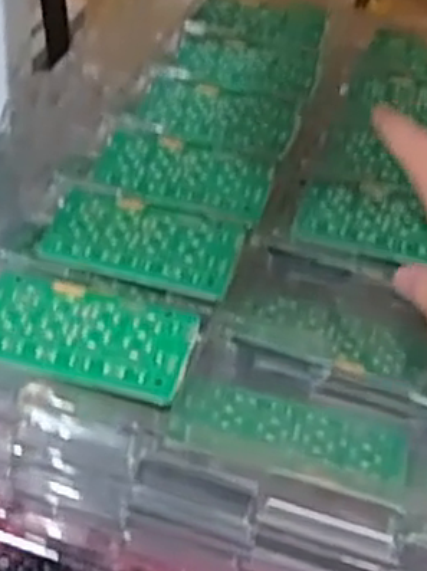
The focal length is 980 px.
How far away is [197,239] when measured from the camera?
1.577ft

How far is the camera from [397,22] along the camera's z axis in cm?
117.5

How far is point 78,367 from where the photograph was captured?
41.4 centimetres

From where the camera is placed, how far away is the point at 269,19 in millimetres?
695

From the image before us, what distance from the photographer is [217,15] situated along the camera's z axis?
0.698 m

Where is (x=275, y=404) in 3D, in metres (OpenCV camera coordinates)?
(0.026, 0.050, 0.427)

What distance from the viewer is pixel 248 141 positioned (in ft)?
1.853

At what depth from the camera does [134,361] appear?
41.6 cm

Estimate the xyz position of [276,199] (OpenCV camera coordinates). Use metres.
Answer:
(0.034, -0.047, 0.523)

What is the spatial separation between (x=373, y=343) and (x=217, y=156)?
14.1 cm

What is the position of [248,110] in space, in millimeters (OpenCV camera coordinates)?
(21, -107, 587)

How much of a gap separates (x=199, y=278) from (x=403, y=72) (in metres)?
0.260

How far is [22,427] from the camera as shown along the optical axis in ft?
1.288

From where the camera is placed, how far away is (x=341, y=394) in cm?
44.6
